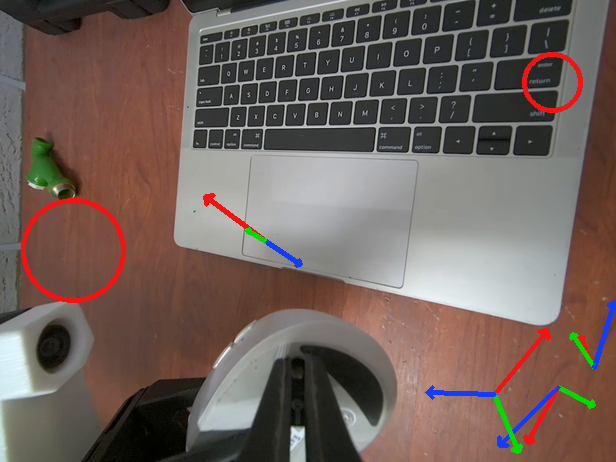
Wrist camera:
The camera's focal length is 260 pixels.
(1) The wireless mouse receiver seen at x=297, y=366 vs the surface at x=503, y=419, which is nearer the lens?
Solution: It's the wireless mouse receiver seen at x=297, y=366.
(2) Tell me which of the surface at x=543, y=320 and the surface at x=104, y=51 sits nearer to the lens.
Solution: I'd say the surface at x=543, y=320.
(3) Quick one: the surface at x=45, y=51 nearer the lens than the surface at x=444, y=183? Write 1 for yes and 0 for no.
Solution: 0
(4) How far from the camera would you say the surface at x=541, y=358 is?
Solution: About 17.1 cm.
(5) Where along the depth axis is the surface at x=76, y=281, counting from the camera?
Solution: Depth: 32.8 cm.
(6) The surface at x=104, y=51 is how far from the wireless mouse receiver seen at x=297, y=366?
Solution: 40.5 cm
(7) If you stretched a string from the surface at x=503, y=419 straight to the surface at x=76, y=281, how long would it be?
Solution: ~46.1 cm
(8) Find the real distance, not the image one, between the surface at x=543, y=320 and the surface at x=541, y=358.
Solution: Best guess: 2.5 cm.
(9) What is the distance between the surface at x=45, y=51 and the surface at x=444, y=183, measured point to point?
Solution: My estimate is 52.9 cm.
